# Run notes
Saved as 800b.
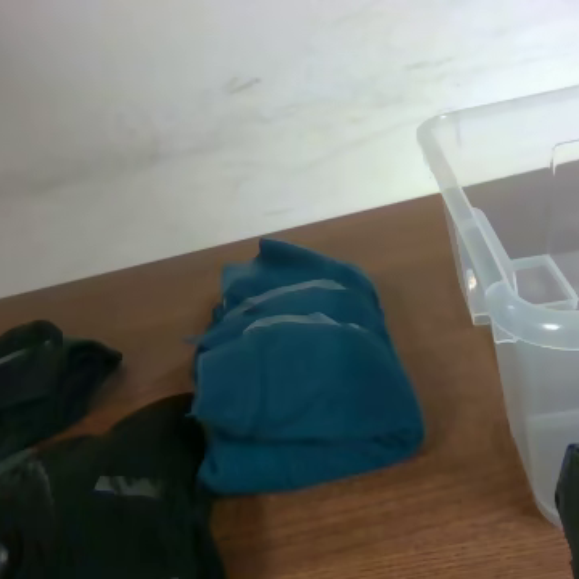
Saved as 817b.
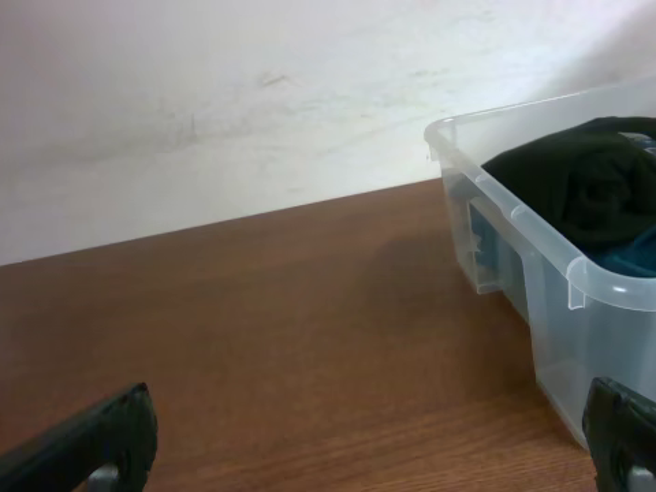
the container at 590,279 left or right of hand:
Right
